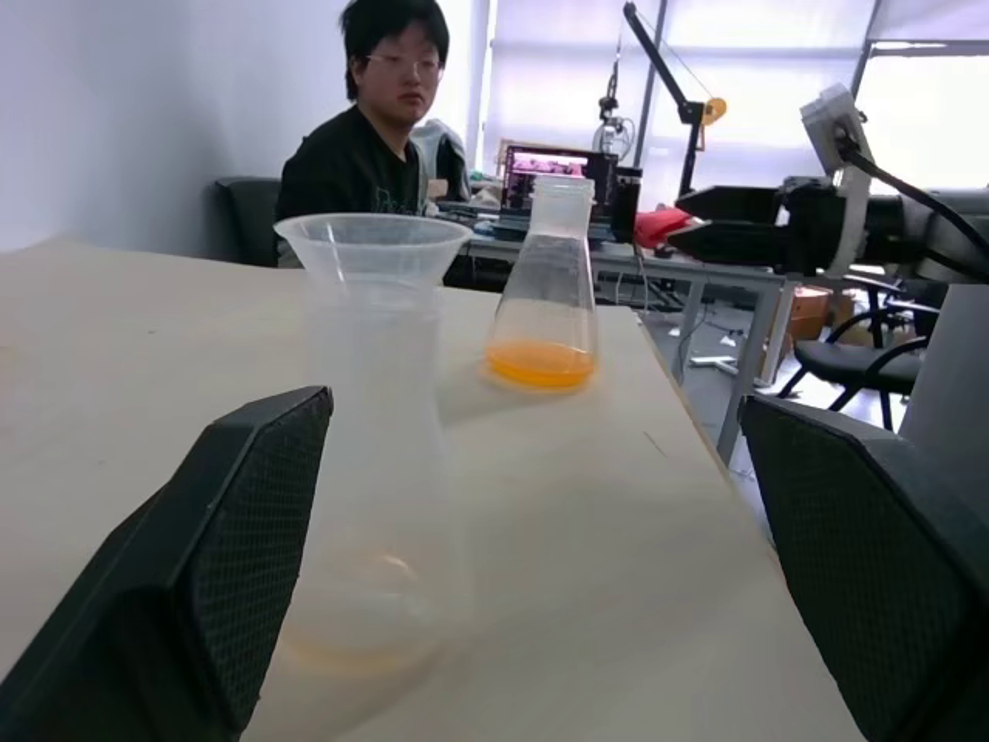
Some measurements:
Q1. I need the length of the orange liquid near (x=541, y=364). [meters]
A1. ~0.081 meters

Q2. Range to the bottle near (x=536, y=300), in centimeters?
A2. ~43.6 centimeters

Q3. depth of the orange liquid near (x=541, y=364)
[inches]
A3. ~17.9 inches

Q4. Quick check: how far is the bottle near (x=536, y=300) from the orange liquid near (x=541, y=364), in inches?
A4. ~1.9 inches

